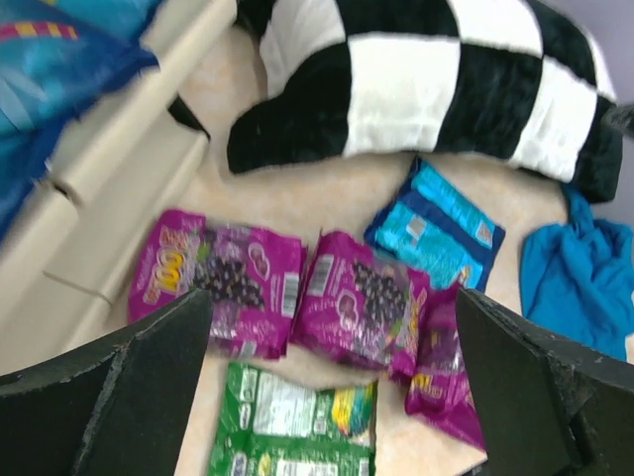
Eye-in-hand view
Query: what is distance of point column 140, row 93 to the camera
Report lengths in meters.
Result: 0.288 meters
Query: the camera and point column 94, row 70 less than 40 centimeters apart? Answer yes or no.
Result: yes
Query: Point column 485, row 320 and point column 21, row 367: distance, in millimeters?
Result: 405 millimeters
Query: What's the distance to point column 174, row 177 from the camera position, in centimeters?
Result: 50.0 centimeters
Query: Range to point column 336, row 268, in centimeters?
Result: 46.5 centimeters
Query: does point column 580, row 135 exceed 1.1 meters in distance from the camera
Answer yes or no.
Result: no
